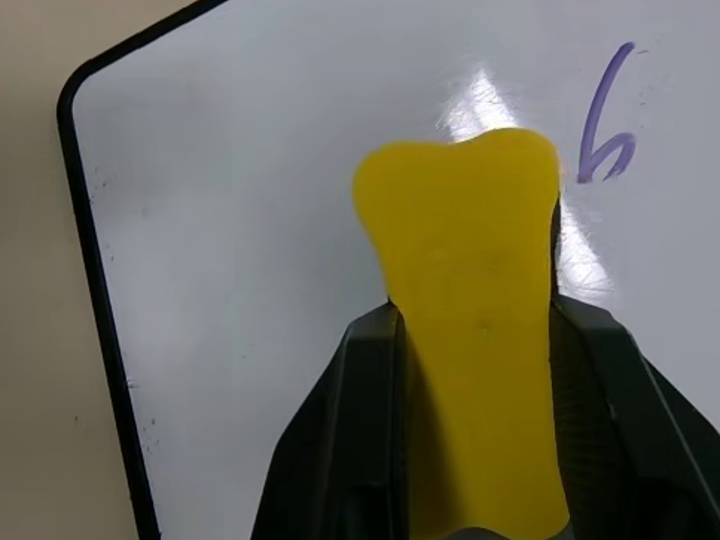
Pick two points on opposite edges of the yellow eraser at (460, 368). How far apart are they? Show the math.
Actual span ≈ 6.1 cm
Opposite edges: (455, 144), (465, 526)
Apparent span = √((465 − 455)² + (526 − 144)²) = 382 px
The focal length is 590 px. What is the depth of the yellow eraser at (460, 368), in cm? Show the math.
Distance = focal length × actual span ÷ apparent span = 590 × 6.1 ÷ 382 = 9.4 cm
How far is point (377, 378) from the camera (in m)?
0.075
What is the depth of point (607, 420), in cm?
6.8
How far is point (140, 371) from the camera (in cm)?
12.6
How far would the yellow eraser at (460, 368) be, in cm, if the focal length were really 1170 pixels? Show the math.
Distance = focal length × actual span ÷ apparent span = 1170 × 6.1 ÷ 382 = 18.7 cm
